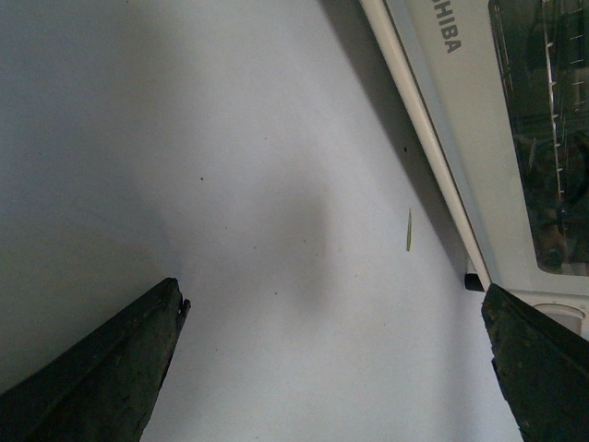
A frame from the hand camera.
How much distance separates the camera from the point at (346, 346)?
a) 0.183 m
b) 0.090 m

a

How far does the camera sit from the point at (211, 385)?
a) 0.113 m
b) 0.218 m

a

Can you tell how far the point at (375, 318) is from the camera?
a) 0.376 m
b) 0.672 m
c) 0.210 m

c

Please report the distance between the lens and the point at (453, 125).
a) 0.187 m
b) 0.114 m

a

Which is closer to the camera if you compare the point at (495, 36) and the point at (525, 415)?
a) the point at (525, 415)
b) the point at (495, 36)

a

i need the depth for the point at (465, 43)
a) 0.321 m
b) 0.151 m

b

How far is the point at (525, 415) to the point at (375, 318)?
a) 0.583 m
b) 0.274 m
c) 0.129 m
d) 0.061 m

c

